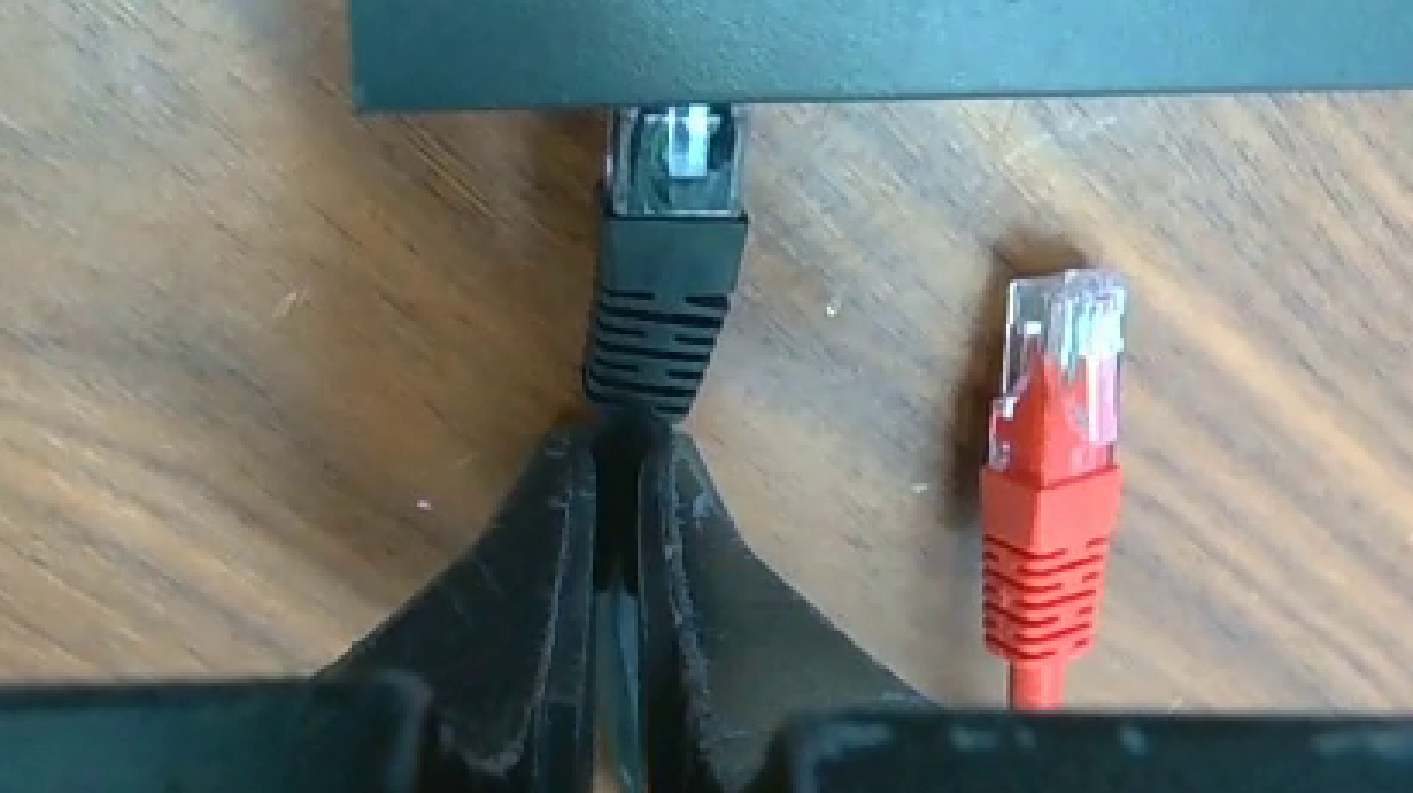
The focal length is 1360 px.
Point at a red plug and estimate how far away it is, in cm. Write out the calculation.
Pixel: (1056, 415)
Endpoints: (983, 487), (1118, 491)
Size in the image = sqrt((1118 - 983)^2 + (491 - 487)^2) = 135 px
Physical size ≈ 1.4 cm
Distance from the camera = focal length * physical size / size in the image = 1360 * 1.4 / 135 = 14.1 cm
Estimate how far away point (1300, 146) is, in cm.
14.4
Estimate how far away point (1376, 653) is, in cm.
17.9
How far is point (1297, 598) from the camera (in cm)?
17.3
